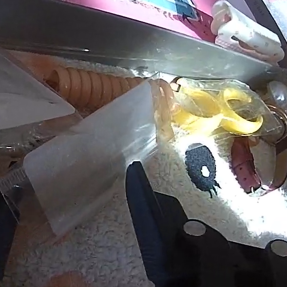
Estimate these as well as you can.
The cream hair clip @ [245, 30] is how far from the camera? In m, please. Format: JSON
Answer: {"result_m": 0.214}
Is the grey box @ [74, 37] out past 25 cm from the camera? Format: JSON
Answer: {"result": false}
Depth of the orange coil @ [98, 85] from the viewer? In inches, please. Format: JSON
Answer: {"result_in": 5.5}
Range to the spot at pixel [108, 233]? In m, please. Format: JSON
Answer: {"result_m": 0.130}
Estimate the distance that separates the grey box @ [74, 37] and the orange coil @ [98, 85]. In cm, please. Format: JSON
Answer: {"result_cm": 2.9}
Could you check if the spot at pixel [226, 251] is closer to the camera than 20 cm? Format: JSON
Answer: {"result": true}
